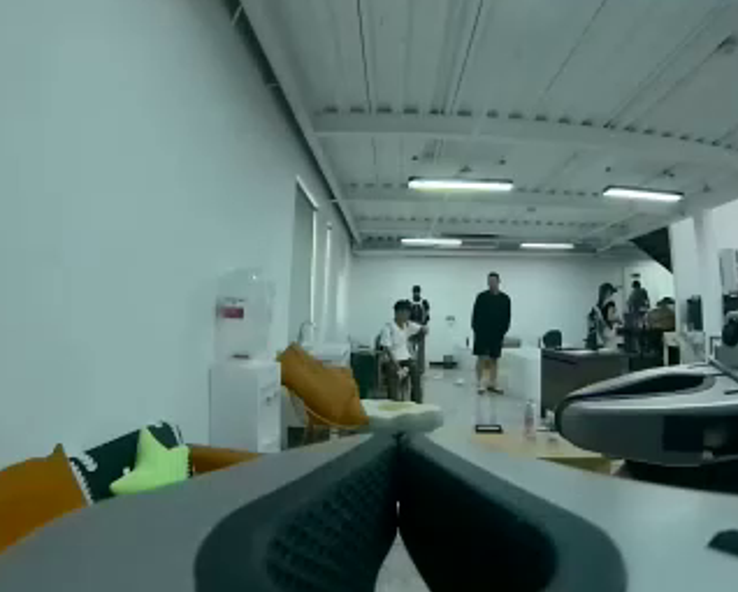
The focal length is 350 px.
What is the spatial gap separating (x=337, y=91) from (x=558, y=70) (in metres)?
1.95

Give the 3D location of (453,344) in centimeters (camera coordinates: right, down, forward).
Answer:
(121.8, 71.8, 500.7)

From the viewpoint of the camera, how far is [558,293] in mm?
4922

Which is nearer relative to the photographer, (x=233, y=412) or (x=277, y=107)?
(x=233, y=412)

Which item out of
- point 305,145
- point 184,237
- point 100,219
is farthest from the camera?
point 305,145

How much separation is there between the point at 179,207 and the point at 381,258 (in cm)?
382.9

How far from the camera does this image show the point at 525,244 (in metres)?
4.97

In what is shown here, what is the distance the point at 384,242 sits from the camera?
5.23 meters

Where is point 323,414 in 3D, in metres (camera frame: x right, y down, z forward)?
(-0.283, 0.735, 2.153)

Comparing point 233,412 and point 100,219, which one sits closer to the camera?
point 100,219

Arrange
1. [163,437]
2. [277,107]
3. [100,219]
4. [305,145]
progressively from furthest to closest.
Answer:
1. [305,145]
2. [277,107]
3. [163,437]
4. [100,219]

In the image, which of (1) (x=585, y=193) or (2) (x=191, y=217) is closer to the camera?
(2) (x=191, y=217)

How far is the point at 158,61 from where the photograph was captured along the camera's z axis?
1.22 m

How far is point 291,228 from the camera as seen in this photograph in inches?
133.79

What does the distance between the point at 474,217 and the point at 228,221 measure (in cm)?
380.3

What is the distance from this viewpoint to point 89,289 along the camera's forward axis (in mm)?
1026

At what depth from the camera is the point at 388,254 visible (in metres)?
5.22

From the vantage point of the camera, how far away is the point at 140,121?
3.884 feet

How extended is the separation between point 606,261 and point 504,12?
4.43m

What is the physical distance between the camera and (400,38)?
7.194ft

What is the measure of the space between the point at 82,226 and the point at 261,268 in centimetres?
167.4

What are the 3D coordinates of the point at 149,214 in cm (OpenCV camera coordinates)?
(-91.4, -32.1, 132.7)

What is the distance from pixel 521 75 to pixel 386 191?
8.312 ft
